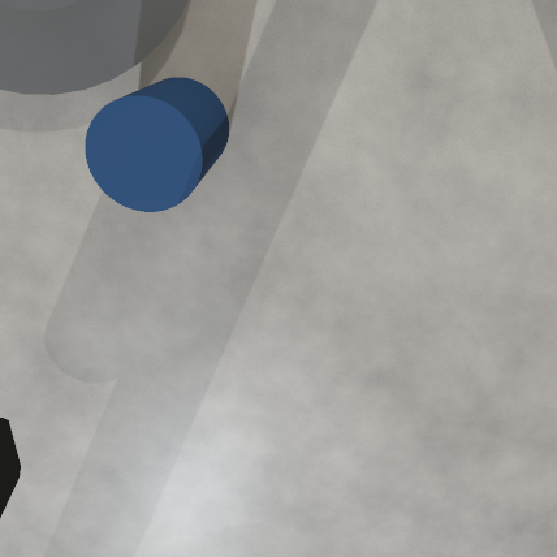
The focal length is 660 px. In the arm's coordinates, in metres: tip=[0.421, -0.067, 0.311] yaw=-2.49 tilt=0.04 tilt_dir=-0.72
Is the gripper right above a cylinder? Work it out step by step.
Cylinder: pixel (156, 143)
Going straight down, the gripper lands at: (336, 130)
Error right in the image ≈ -0.082 m
Error up in the image ≈ 0.008 m
Image right, in the arm's axes = (cos(yaw), sin(yaw)) = (cos(-2.49), sin(-2.49)) = (-0.795, -0.606)
Image up, in the arm's axes = (-sin(yaw), cos(yaw)) = (0.606, -0.795)
Move = error right × image right + error up × image up = -0.082 × (-0.795, -0.606) + 0.008 × (0.606, -0.795) = (0.070, 0.043) m
Target = tip + move = (0.421, -0.067) + (0.070, 0.043) = (0.491, -0.024) m
Distance to move = √(0.070² + 0.043²) = 0.082 m
Lined up (within 0.02 m)? 0.082 ≥ 0.02, so no
